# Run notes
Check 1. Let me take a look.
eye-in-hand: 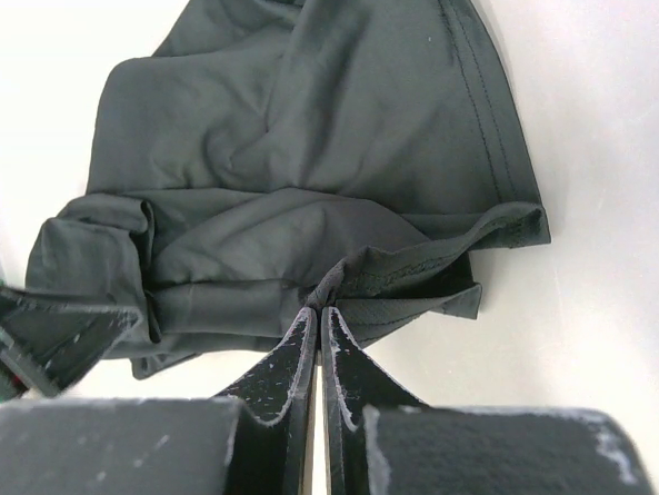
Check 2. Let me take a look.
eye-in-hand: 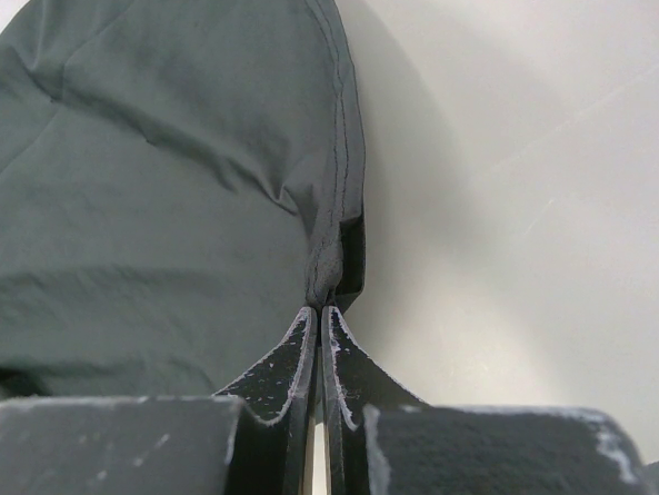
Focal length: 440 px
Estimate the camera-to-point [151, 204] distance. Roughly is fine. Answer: 336 millimeters
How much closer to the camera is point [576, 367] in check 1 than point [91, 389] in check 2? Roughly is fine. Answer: 156 millimeters
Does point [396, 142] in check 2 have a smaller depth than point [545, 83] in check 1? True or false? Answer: false
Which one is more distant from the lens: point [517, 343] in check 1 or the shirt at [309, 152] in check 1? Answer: the shirt at [309, 152] in check 1
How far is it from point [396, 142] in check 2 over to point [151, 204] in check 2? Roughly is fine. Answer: 192 millimeters
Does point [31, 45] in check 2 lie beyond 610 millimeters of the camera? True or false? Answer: false
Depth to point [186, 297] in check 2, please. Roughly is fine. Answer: 326 millimeters
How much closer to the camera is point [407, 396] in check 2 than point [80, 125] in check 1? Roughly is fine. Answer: 355 millimeters
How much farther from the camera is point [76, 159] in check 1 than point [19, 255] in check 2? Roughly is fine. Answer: 74 millimeters
